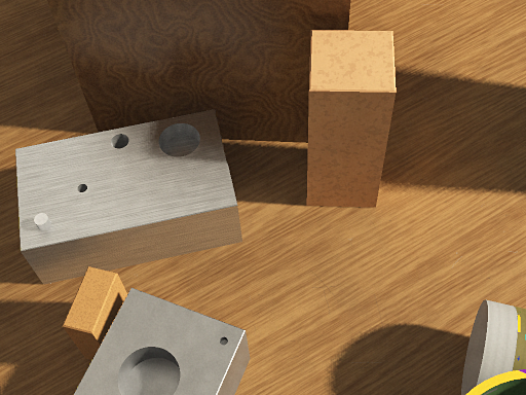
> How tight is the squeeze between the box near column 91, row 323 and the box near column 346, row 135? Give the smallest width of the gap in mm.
~130 mm
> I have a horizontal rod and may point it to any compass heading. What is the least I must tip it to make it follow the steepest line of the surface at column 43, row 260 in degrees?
~90°
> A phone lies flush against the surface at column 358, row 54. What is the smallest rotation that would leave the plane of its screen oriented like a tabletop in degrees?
~0°
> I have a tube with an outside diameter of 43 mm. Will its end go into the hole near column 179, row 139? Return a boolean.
false
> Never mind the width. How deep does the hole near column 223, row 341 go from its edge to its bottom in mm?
~4 mm
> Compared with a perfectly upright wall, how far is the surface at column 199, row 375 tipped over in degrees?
~90°
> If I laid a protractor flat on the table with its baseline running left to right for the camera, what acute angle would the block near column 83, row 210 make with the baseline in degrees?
~13°
